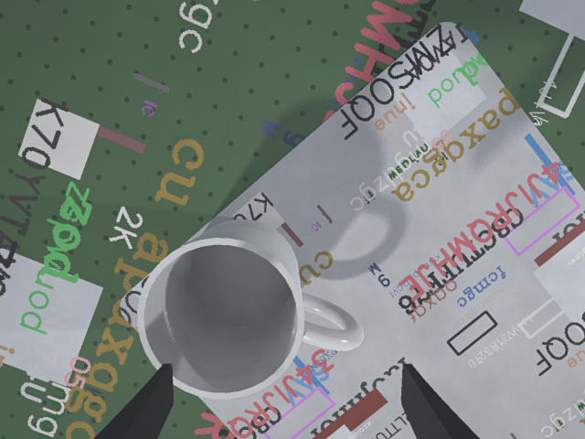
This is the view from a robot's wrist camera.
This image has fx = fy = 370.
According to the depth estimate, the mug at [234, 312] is 24.3 cm from the camera.
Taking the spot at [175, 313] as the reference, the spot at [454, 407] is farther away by 5.2 cm.
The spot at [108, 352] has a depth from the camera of 24.9 cm.
